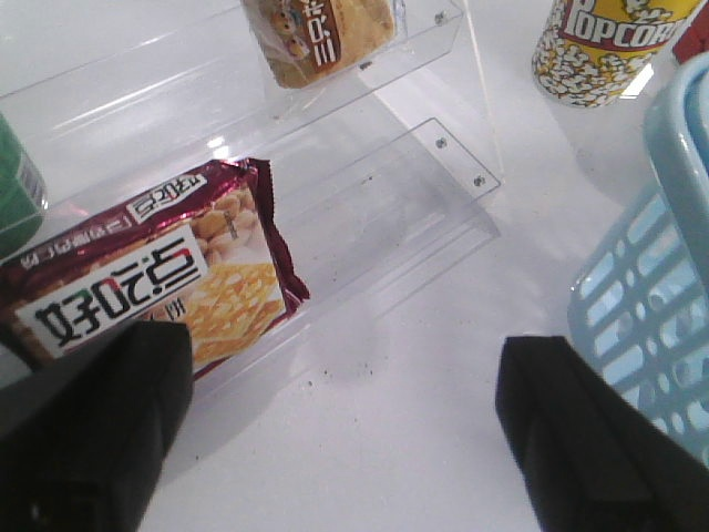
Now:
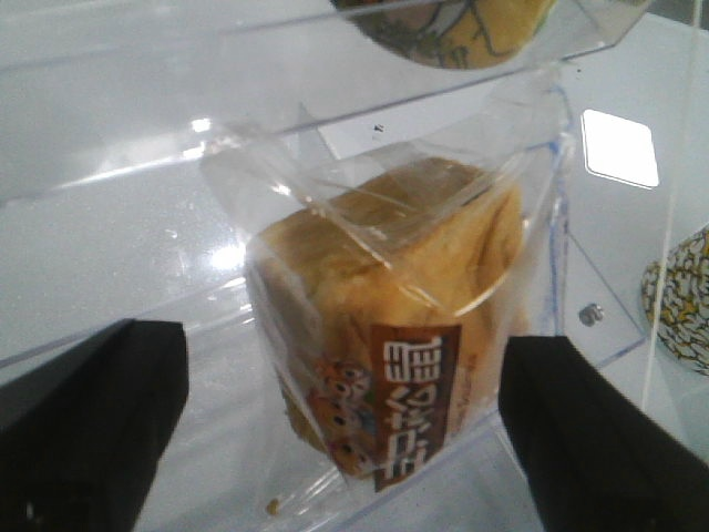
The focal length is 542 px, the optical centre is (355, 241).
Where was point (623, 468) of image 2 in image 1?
on the gripper
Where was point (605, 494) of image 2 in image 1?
on the gripper
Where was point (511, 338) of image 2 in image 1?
on the gripper
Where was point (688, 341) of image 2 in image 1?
[559, 80]
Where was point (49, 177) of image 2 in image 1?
[114, 54]
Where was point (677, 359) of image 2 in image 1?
[559, 99]
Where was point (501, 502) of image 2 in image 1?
[438, 188]
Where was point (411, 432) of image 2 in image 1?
[317, 20]
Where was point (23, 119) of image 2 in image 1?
[90, 24]
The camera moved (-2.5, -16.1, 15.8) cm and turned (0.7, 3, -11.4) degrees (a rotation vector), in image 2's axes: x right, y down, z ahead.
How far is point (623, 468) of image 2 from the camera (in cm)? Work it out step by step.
Same point in image 1: it moves with the camera, so can't triangulate
Depth by eye ≈ 7.3 cm
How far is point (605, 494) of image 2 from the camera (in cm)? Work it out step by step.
Same point in image 1: it moves with the camera, so can't triangulate
Depth by eye ≈ 6.9 cm
